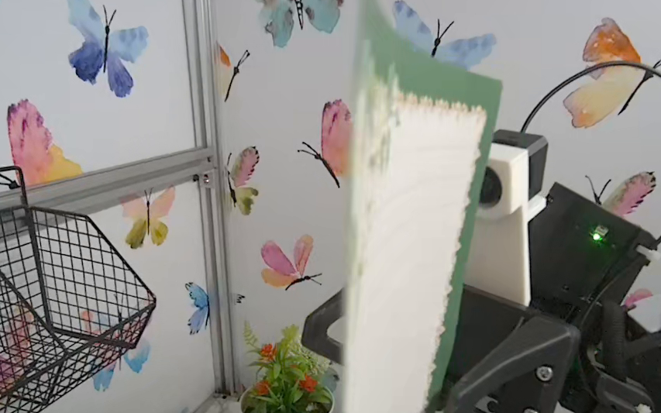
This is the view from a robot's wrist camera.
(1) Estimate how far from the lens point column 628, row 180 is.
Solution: approx. 687 mm
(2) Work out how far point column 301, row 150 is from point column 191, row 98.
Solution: approx. 186 mm
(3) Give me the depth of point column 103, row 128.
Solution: approx. 662 mm
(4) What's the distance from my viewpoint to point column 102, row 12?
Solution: approx. 654 mm
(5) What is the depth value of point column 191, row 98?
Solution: approx. 836 mm
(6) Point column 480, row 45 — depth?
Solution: approx. 717 mm
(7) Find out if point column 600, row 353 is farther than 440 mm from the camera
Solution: no
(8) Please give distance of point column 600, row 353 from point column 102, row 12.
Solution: approx. 627 mm
